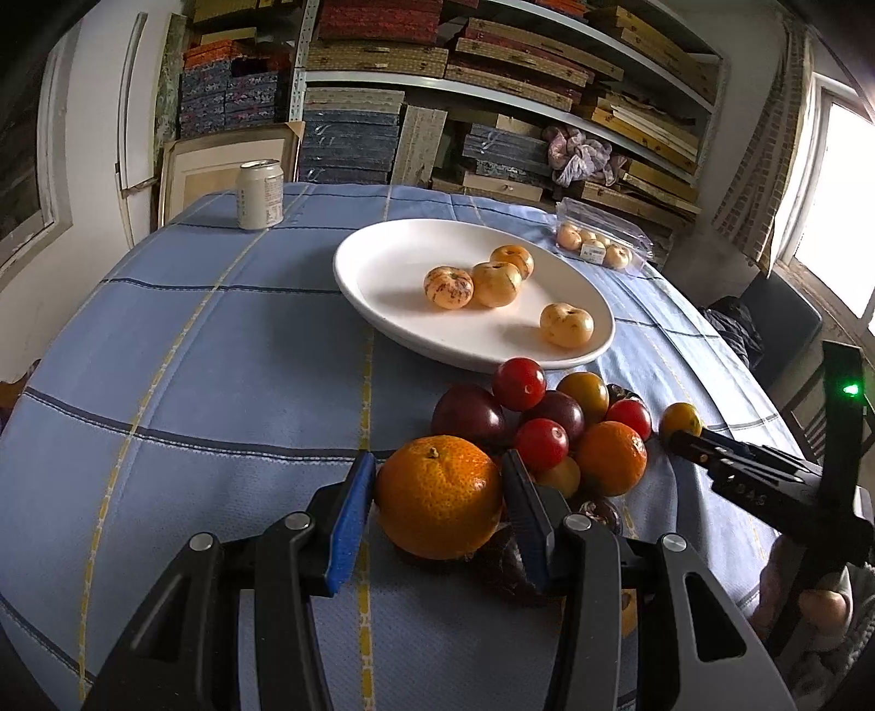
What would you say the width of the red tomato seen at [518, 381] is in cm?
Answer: About 3.0 cm
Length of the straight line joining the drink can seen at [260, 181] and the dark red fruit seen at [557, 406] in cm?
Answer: About 40.5 cm
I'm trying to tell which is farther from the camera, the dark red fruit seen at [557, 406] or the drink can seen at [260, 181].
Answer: The drink can
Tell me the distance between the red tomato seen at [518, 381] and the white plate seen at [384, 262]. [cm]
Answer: About 20.3 cm
